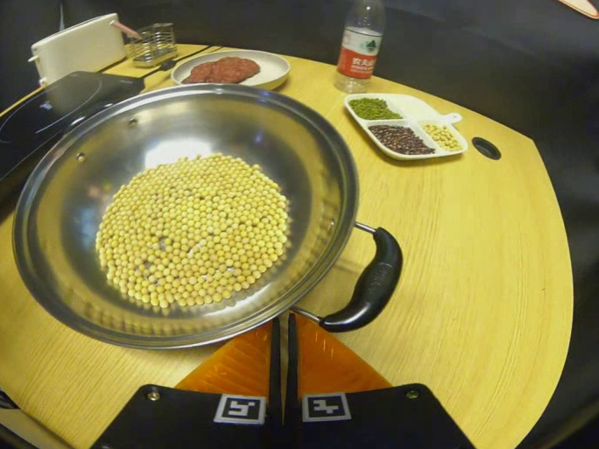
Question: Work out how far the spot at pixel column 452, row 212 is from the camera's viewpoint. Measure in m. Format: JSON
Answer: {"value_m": 0.267}

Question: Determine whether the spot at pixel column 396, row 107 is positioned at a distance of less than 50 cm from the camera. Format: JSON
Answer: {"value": true}

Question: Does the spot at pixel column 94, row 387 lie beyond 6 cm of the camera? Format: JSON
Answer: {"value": true}

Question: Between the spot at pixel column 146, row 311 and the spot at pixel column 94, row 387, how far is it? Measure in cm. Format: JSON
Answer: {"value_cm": 9.2}

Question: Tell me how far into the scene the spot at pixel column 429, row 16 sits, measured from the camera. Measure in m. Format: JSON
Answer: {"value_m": 0.322}

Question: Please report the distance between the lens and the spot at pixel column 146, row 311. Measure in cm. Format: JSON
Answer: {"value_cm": 16.2}

